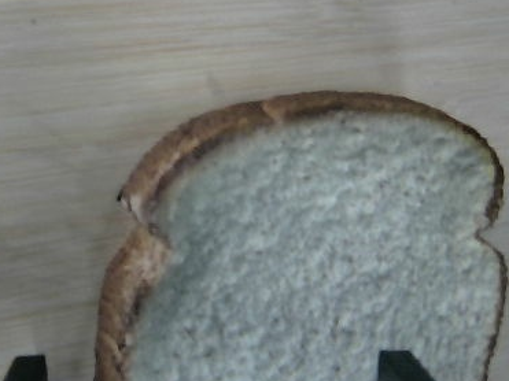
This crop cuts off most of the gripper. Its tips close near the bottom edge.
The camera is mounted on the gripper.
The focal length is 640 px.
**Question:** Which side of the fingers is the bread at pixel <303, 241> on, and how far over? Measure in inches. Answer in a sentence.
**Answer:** The lateral move that lines the hand up with the bread at pixel <303, 241> is 0.8 in to the right.

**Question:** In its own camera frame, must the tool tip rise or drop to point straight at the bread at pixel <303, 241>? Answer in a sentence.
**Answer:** The gripper, to aim squarely at the bread at pixel <303, 241>, must move in the image up.

